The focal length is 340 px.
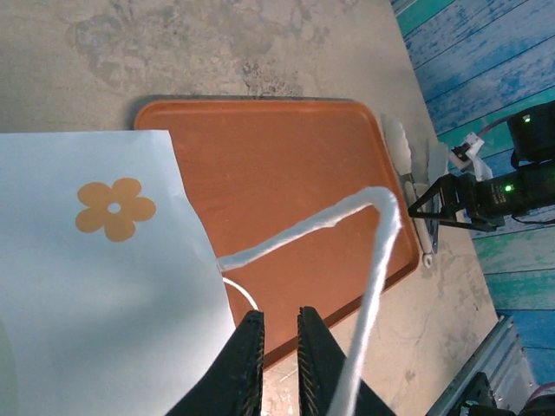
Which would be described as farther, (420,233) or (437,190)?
(420,233)

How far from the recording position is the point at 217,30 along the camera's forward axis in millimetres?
393

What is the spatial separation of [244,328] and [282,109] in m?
0.376

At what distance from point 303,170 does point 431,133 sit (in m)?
0.399

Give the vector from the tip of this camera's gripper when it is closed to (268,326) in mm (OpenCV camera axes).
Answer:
(-11, 84, 241)

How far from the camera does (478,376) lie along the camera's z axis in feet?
1.815

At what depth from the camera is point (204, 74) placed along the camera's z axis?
14.41 inches

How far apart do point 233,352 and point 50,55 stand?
0.312 meters

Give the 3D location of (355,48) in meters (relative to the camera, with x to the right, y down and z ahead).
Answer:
(0.130, -0.274, 0.576)

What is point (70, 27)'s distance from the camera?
0.949ft

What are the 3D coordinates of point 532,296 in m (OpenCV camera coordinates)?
(0.509, 0.177, 0.671)

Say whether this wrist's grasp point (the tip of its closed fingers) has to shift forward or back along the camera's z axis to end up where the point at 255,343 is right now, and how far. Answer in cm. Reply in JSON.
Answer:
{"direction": "back", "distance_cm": 2.3}

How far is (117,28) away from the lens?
1.036 feet

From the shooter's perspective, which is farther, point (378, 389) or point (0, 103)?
point (378, 389)

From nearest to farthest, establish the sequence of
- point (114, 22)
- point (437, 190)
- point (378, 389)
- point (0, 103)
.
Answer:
point (0, 103)
point (114, 22)
point (378, 389)
point (437, 190)

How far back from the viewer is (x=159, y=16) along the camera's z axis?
0.347 metres

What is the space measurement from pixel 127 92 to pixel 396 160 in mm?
407

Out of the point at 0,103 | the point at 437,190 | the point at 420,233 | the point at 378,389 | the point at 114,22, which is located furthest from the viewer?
the point at 420,233

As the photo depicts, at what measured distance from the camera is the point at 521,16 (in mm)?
607

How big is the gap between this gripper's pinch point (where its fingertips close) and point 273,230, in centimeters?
27.3

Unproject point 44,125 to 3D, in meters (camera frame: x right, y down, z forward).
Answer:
(-0.182, -0.065, 0.260)

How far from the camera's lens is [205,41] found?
37.8 cm

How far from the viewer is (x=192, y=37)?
14.48 inches

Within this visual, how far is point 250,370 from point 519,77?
2.531ft

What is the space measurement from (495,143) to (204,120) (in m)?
0.604

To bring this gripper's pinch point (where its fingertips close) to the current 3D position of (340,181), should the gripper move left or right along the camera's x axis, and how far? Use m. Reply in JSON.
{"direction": "right", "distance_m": 0.082}
